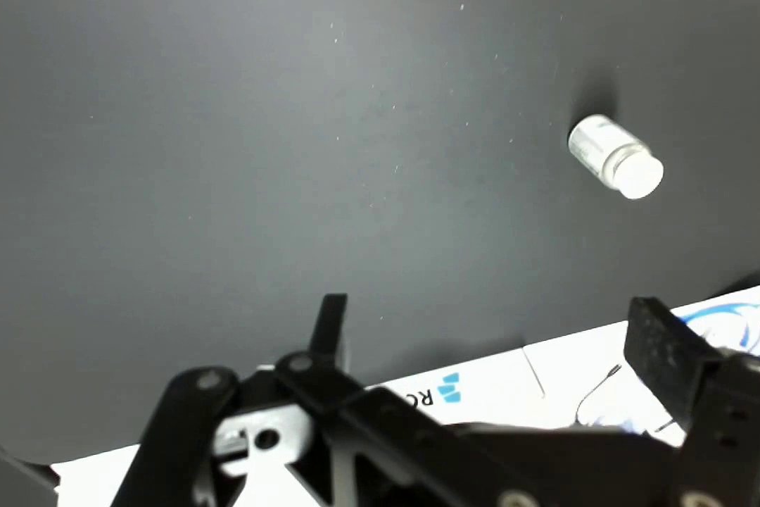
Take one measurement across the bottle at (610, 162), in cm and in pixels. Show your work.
True span ~ 5.1 cm
Edge pixels: (598, 178), (632, 136)
Span in pixels = sqrt((632 - 598)**2 + (178 - 136)**2) = 54 px
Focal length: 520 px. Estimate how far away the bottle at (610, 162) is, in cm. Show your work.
Depth = focal length * true span / span in pixels = 520 * 5.1 / 54 = 49.1 cm
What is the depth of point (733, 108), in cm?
59.5
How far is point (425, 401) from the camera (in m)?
0.735
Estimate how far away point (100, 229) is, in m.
0.551
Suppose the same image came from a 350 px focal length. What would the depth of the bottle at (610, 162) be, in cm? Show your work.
Depth = focal length * true span / span in pixels = 350 * 5.1 / 54 = 33.1 cm
